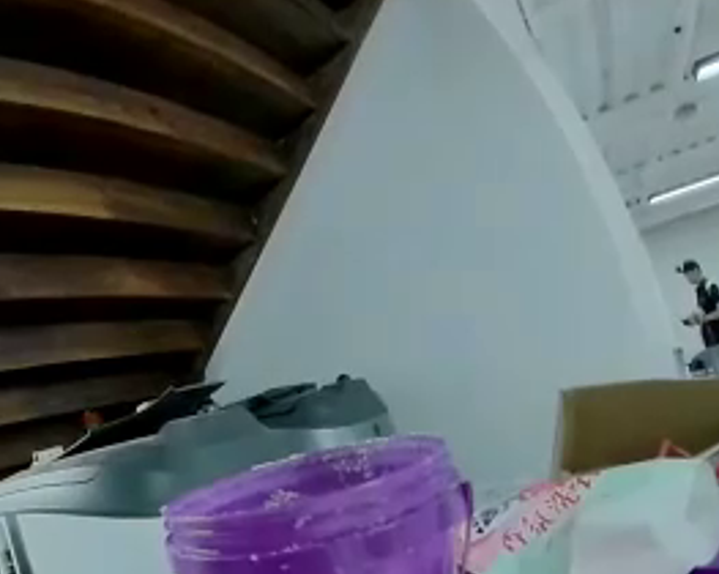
In the depth comparison of the spot at pixel 282,159 and the spot at pixel 116,200, the closer one is the spot at pixel 116,200.
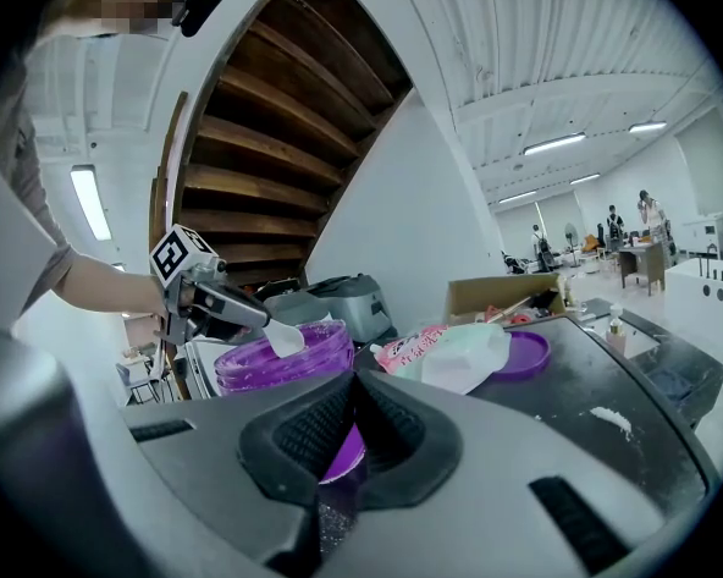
In the depth comparison of the spot at pixel 498,403 and the spot at pixel 268,342, the closer one is the spot at pixel 498,403.
